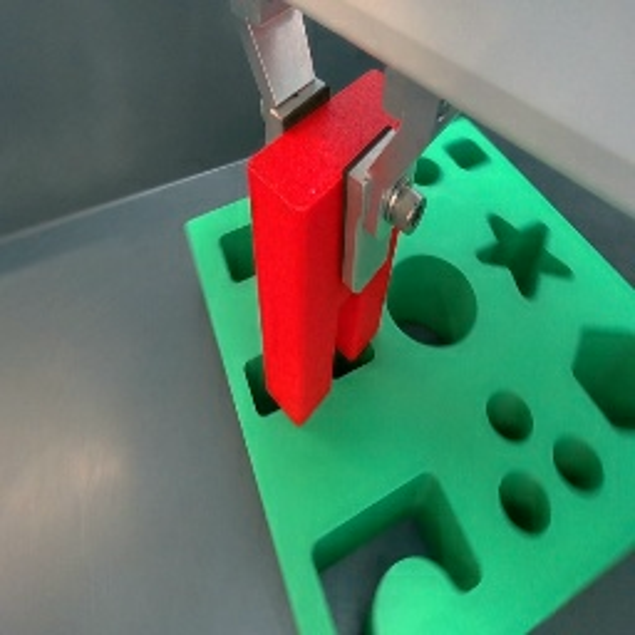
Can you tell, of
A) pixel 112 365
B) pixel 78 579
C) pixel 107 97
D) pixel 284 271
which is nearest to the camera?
pixel 284 271

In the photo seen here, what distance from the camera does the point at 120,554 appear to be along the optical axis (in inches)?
8.05

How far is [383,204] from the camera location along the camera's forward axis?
114mm

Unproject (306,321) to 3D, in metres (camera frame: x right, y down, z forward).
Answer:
(-0.001, 0.001, 0.141)

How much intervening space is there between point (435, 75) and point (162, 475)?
0.213 m

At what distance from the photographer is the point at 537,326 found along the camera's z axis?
0.212 m

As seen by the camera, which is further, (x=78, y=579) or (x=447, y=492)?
(x=78, y=579)

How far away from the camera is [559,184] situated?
12.41 inches

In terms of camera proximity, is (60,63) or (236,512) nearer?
(236,512)

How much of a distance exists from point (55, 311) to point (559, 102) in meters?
0.318

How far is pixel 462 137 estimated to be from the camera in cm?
29.8

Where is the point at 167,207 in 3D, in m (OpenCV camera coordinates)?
(-0.125, -0.072, 0.338)

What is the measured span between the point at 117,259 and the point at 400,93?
275 mm

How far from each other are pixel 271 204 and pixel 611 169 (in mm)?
83

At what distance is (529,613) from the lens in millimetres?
148

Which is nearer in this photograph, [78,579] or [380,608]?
[380,608]

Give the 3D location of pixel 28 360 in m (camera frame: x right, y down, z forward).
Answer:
(-0.193, 0.023, 0.263)

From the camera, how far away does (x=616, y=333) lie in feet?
0.695

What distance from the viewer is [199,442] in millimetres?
234

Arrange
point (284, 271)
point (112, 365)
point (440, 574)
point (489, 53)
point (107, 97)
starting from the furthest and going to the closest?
point (107, 97)
point (112, 365)
point (440, 574)
point (284, 271)
point (489, 53)

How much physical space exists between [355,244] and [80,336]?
9.12 inches

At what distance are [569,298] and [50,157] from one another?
37.7cm

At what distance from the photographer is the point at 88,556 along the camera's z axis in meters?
0.204
